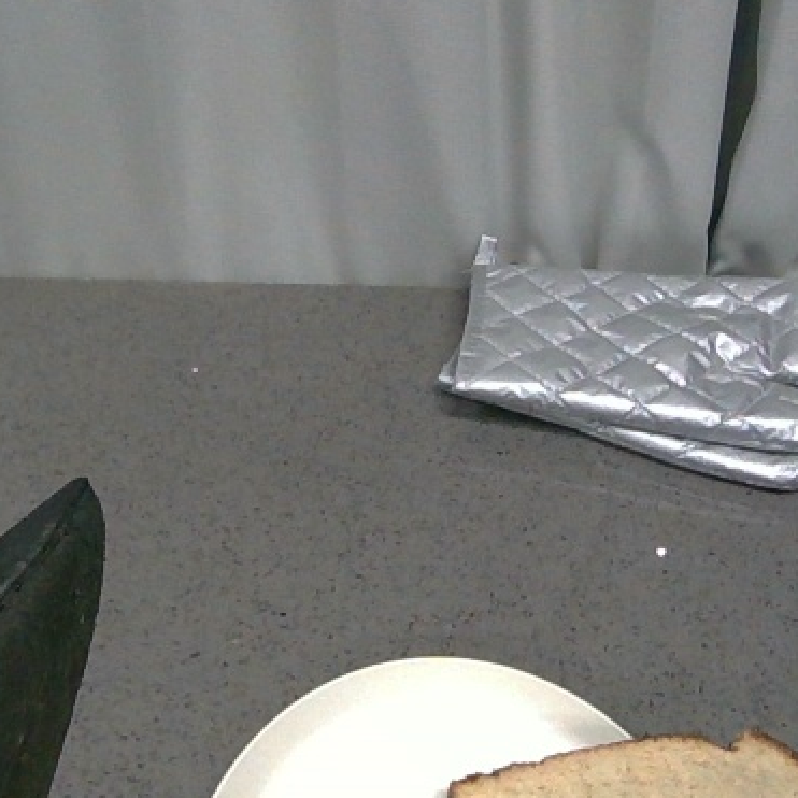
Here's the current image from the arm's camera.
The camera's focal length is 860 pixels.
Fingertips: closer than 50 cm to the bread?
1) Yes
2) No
1) Yes
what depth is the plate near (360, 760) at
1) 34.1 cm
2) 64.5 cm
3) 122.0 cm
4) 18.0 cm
1) 34.1 cm
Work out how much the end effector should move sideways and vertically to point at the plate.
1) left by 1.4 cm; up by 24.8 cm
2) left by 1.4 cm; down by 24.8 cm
2) left by 1.4 cm; down by 24.8 cm
